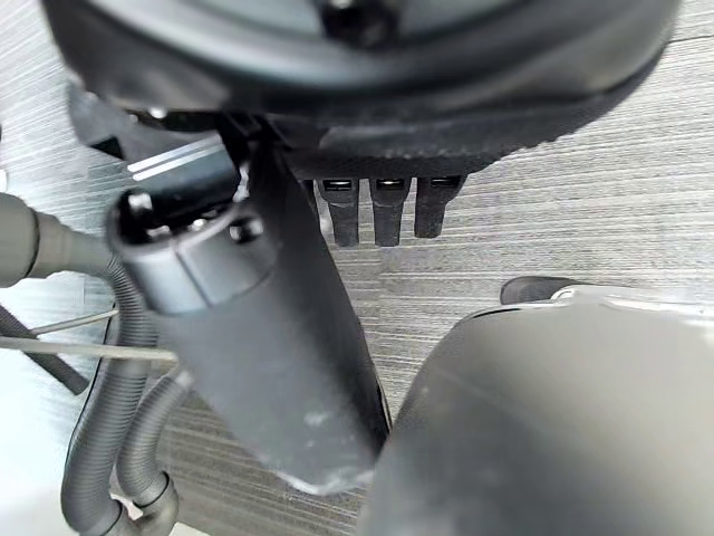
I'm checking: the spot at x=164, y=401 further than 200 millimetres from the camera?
Yes.

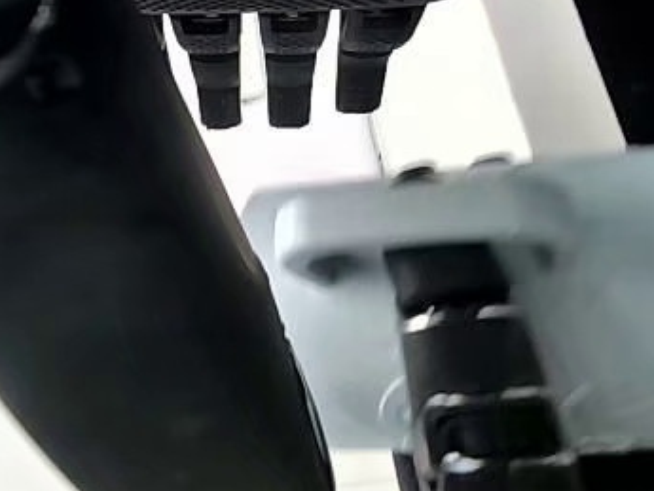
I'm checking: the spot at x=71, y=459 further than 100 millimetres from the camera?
No.

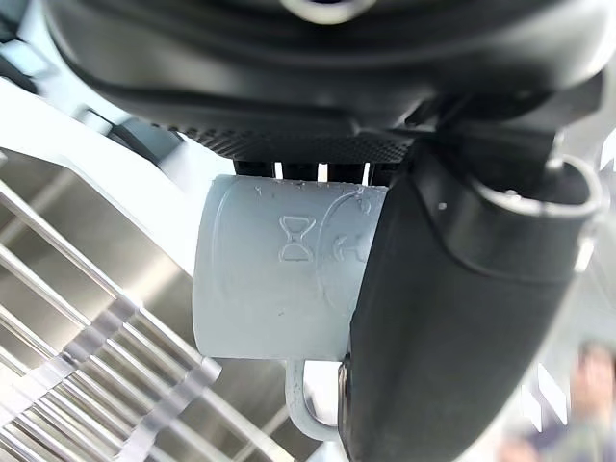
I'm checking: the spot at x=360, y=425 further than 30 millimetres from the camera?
Yes.

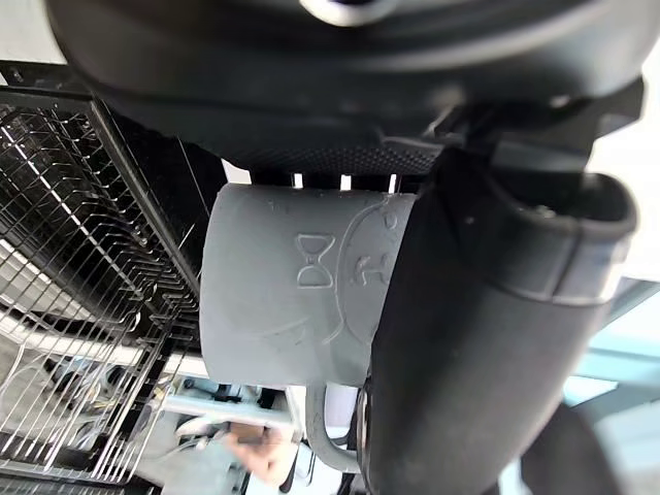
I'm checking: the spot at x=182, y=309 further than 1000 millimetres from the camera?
No.

